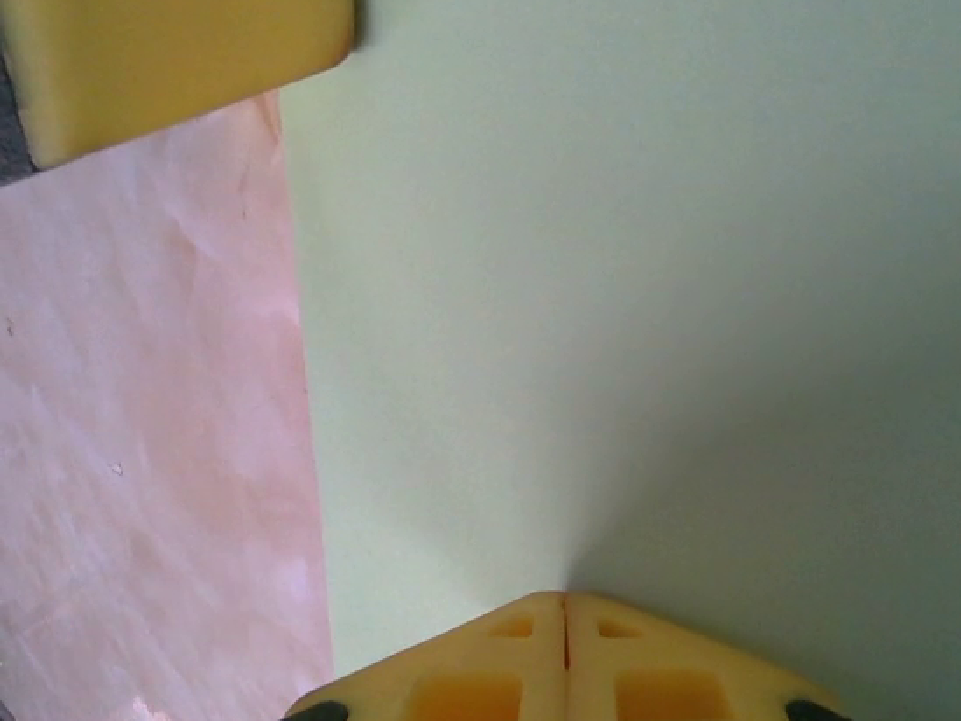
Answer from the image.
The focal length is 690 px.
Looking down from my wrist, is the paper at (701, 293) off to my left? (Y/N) N
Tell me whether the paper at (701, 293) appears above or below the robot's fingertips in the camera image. above
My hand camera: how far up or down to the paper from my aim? up by 4.8 cm
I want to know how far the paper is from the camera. 7.2 cm
